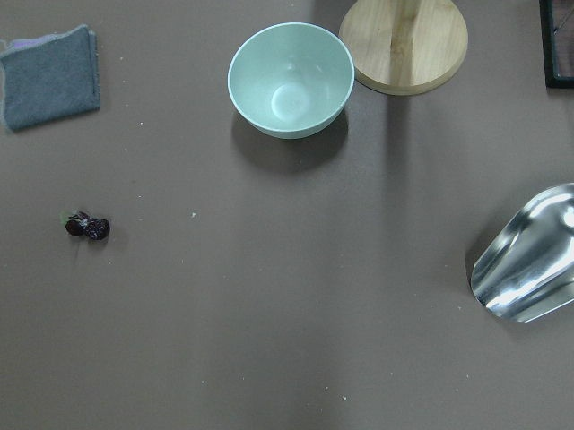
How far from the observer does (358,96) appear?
48.7cm

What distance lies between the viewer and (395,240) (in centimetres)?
43.5

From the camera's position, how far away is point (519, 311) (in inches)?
15.31

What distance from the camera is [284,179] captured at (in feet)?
1.531

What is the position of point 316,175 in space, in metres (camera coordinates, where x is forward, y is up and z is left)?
(0.464, 0.043, -0.031)

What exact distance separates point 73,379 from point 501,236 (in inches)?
17.86

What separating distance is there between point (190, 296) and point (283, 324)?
10.4cm

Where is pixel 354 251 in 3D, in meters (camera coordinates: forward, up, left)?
(0.436, -0.040, -0.070)

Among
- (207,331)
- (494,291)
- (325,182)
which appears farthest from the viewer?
(325,182)

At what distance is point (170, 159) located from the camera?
0.488 metres

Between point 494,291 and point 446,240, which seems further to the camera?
point 446,240

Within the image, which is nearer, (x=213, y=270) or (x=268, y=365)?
(x=268, y=365)

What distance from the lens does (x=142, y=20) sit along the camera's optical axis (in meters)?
0.550

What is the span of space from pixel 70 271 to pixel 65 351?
8.5 centimetres

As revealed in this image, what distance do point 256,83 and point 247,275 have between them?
217mm

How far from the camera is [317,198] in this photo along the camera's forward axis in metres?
0.456

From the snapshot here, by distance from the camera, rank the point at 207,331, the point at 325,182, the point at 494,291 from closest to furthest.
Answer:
1. the point at 494,291
2. the point at 207,331
3. the point at 325,182

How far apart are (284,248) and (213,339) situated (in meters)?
0.120

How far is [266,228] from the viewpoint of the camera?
1.486ft

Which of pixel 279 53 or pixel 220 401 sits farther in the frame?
pixel 279 53

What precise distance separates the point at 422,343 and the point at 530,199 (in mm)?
189

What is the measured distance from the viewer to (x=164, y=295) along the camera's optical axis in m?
0.444

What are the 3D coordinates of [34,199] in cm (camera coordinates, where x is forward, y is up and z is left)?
(49.1, 1.7, 30.1)
